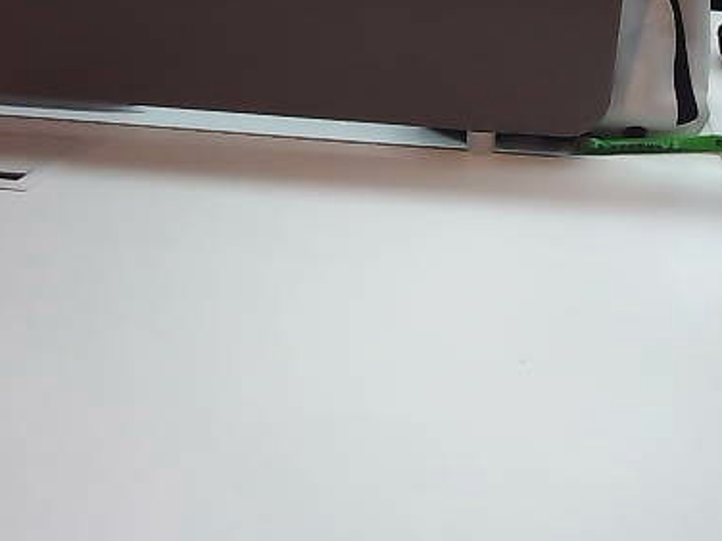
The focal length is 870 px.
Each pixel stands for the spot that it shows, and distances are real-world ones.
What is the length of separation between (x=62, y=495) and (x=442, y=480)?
147mm

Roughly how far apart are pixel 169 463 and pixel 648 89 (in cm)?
49.9

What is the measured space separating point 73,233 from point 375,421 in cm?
27.8

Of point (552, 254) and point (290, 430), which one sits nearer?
point (290, 430)

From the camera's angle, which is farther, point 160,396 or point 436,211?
point 436,211

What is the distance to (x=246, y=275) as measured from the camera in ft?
1.708

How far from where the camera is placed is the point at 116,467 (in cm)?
37.1

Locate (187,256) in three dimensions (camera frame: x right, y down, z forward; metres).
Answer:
(-0.104, -0.009, 0.546)

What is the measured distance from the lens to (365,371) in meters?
0.427

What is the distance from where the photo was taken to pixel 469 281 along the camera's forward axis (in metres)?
0.509

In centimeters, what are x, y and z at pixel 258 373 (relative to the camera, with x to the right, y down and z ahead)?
(-4.9, 4.9, 42.9)

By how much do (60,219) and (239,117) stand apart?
233 mm

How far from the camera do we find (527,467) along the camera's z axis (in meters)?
0.359

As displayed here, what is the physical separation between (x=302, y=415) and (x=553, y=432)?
112 mm

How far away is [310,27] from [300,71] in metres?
0.036

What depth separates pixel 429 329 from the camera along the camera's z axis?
46.1 centimetres

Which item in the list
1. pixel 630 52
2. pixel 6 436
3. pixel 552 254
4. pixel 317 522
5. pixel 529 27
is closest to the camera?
pixel 317 522

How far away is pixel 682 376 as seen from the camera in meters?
0.413

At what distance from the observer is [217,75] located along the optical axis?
71.8cm

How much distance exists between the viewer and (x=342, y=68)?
0.690 meters

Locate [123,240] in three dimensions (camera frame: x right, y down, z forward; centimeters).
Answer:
(-14.6, -1.9, 56.8)

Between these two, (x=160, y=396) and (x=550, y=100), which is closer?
(x=160, y=396)

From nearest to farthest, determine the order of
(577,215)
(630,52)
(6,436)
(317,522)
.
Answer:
(317,522) < (6,436) < (577,215) < (630,52)
